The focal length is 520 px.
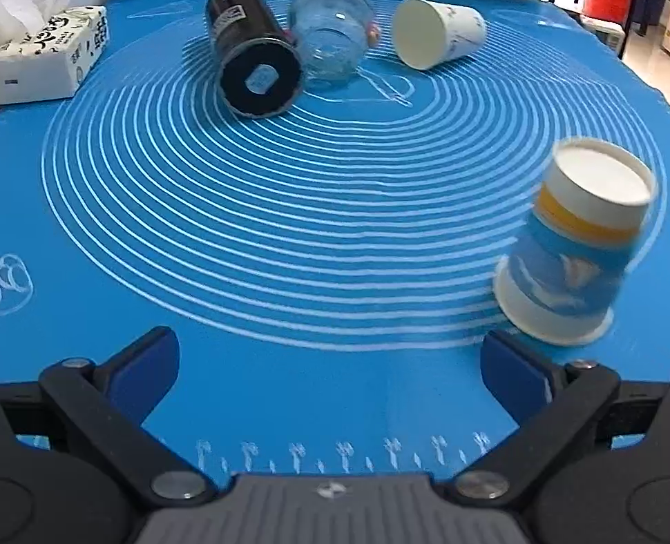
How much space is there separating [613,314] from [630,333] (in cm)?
1.5

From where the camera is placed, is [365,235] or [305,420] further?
[365,235]

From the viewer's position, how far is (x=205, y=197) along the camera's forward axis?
0.32 m

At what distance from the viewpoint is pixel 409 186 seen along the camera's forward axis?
13.11 inches

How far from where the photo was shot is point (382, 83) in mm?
438

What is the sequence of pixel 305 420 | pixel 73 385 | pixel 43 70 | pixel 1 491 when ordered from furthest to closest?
pixel 43 70
pixel 305 420
pixel 73 385
pixel 1 491

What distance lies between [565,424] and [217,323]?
20.0 centimetres

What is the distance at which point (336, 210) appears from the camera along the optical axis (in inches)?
12.36

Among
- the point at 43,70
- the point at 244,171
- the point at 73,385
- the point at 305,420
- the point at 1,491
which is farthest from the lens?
the point at 43,70

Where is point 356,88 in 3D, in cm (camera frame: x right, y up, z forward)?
(1.9, 15.8, 42.8)

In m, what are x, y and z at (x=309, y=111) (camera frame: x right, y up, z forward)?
(-0.020, 0.128, 0.397)

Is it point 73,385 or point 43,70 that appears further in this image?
point 43,70

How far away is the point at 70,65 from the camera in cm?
39.5

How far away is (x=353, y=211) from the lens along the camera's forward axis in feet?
1.03

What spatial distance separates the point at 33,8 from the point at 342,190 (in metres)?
0.36

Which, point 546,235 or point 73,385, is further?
point 546,235

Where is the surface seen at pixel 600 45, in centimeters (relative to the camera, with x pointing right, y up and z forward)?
(34.8, 28.5, 55.8)

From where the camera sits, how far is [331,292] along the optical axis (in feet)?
0.88

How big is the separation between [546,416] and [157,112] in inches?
15.62

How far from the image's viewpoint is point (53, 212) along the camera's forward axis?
0.997 feet

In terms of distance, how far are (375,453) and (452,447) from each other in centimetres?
3.3

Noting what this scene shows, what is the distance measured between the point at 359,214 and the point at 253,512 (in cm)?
26.2

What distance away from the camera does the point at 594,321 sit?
0.780 ft
